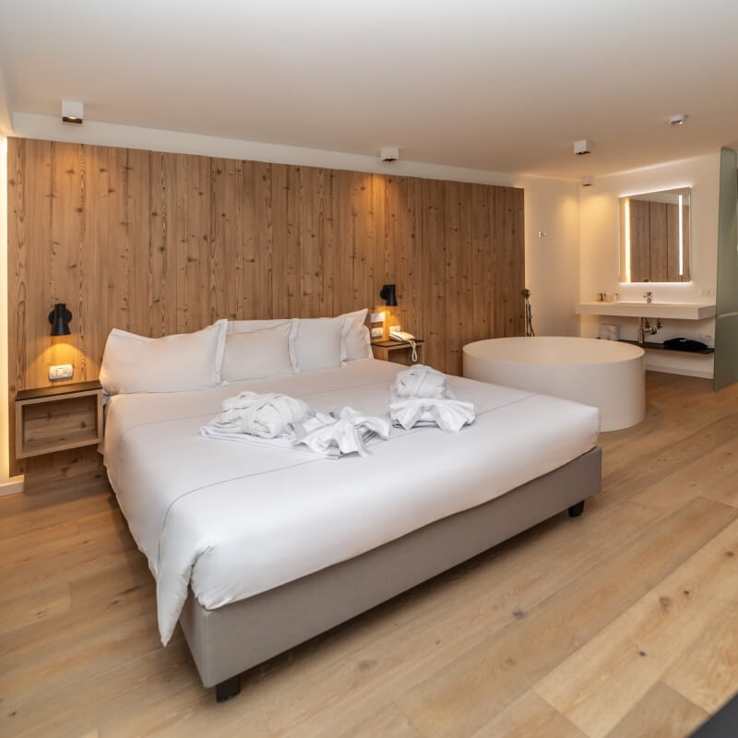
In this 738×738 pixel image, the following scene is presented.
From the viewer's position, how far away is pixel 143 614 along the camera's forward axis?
194 cm

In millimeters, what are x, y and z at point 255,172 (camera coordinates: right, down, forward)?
(-867, -1503, 3832)

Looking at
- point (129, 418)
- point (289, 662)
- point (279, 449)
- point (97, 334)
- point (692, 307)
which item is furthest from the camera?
point (692, 307)

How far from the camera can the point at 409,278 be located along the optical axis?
186 inches

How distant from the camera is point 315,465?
5.98ft

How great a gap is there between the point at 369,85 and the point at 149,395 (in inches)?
87.9

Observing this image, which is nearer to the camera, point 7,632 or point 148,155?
point 7,632

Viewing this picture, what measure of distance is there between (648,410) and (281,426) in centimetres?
362

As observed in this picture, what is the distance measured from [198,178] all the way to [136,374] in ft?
5.00

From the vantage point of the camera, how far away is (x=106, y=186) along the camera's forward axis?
3277 millimetres

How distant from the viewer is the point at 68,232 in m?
3.18

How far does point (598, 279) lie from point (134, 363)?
5.40 m

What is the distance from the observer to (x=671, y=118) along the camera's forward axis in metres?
3.67

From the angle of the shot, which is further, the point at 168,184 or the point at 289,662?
the point at 168,184

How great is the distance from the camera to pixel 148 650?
174 centimetres

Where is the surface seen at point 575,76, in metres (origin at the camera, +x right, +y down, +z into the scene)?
(1.18, -1.67, 2.85)

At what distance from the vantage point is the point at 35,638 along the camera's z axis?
1.81 metres

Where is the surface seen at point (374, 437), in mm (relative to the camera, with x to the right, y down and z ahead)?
(21, 288, 2092)

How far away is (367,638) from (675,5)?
2.86 metres

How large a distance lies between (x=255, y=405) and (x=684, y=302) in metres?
5.19

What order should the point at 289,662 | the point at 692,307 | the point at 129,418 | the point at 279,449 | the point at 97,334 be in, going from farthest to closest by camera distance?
the point at 692,307 > the point at 97,334 > the point at 129,418 > the point at 279,449 > the point at 289,662

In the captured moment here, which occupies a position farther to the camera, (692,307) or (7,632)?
(692,307)

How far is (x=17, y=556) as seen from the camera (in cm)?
237
